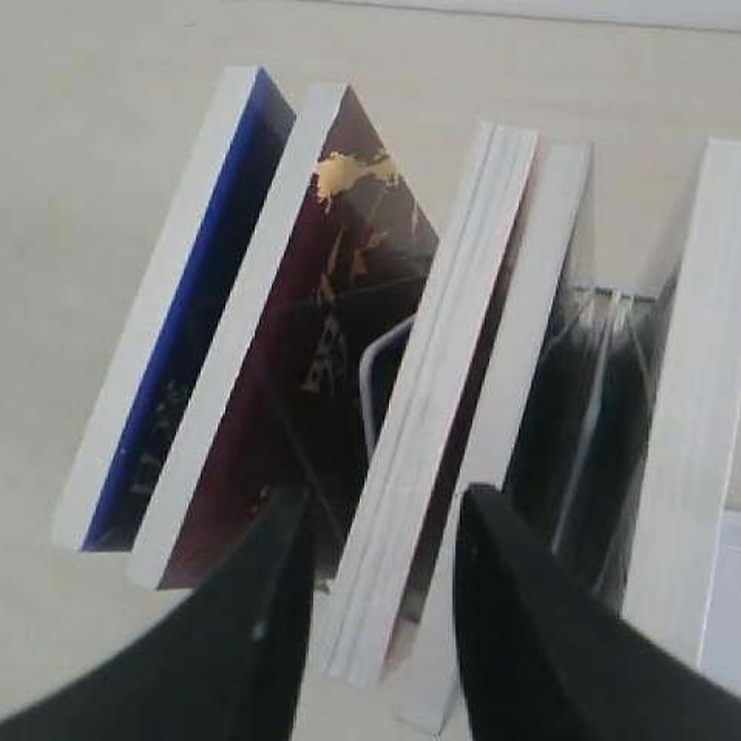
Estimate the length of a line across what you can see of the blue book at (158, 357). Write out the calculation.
Physical span: about 14.1 cm
Endpoints: (85, 550), (267, 75)
Span in the image = sqrt((267 - 85)^2 + (550 - 75)^2) = 509 px
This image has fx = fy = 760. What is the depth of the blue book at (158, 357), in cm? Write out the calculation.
Distance from the camera = focal length * physical span / span in the image = 760 * 14.1 / 509 = 21.1 cm
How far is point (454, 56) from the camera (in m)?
0.450
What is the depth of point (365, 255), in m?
0.253
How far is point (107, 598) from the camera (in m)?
0.408
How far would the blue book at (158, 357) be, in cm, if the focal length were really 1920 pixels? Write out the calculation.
Distance from the camera = focal length * physical span / span in the image = 1920 * 14.1 / 509 = 53.2 cm
